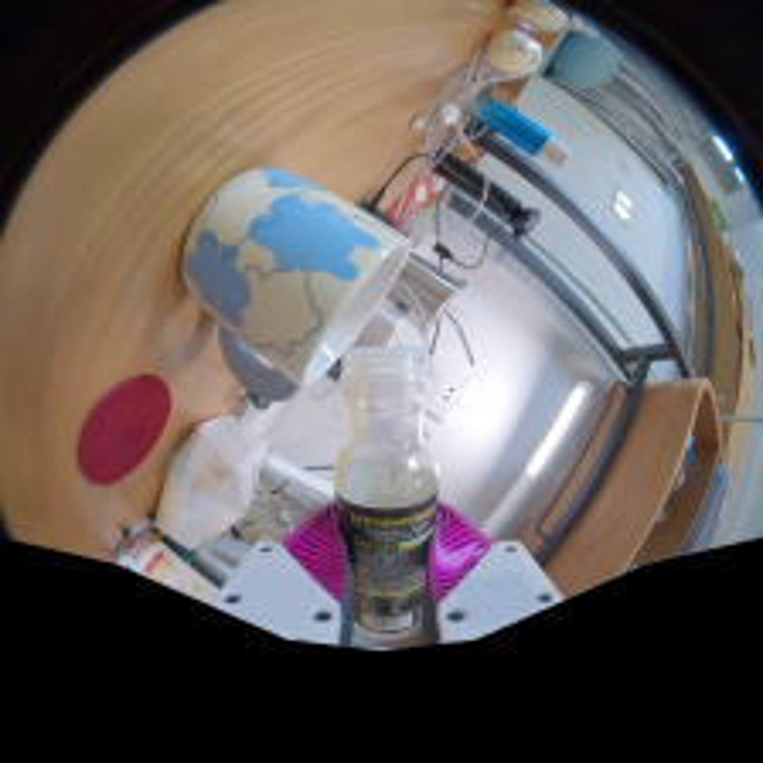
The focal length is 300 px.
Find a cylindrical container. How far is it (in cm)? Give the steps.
Position in the image: (386, 475)
Opposite edges: (338, 490), (437, 490)
Size in the image = 437 - 338 = 99 px
True size: about 3.6 cm
Distance from the camera = focal length * true size / size in the image = 300 * 3.6 / 99 = 10.9 cm
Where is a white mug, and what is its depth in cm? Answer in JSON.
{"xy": [284, 263], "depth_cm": 9.0}
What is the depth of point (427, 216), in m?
0.468
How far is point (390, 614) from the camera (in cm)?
11.4
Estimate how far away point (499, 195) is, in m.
0.292
